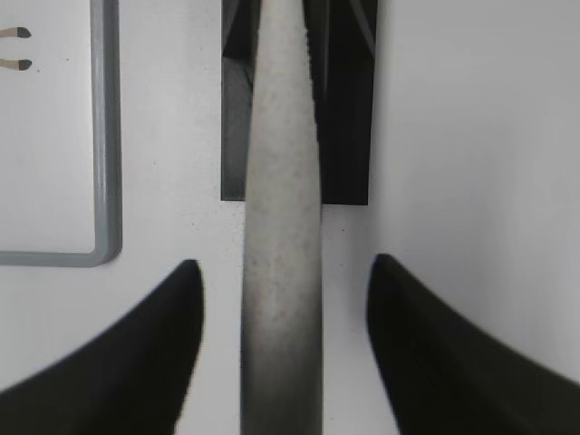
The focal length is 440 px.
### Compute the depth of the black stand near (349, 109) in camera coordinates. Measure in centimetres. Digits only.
22.4

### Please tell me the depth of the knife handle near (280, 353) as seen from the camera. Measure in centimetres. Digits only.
9.3

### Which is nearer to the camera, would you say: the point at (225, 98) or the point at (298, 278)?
point at (298, 278)

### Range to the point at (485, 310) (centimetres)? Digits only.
24.2

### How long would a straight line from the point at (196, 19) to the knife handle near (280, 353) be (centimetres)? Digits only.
18.7

